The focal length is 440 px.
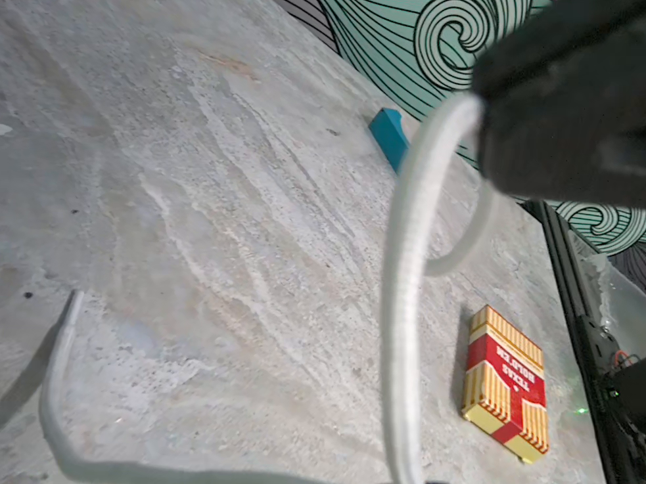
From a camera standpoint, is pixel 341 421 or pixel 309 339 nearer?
pixel 341 421

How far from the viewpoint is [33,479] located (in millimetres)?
170

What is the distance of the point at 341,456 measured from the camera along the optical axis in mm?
226

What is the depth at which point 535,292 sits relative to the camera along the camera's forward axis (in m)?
0.45

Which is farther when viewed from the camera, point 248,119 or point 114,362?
point 248,119

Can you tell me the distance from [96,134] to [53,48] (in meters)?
0.06

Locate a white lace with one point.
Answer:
(395, 298)

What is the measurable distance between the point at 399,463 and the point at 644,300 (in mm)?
755

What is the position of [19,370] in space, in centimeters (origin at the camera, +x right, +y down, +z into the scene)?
(-10.7, 4.4, 18.6)

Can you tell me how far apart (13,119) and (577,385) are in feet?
1.48

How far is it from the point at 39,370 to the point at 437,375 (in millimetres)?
214

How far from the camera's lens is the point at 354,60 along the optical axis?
567mm

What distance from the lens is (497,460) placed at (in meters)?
0.28

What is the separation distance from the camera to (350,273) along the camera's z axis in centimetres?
30.7

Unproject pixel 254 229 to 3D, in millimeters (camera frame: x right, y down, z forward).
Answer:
(-38, -6, 286)

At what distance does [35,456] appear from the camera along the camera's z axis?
0.17 metres

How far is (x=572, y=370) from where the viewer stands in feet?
1.30

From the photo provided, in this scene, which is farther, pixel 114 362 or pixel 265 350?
pixel 265 350
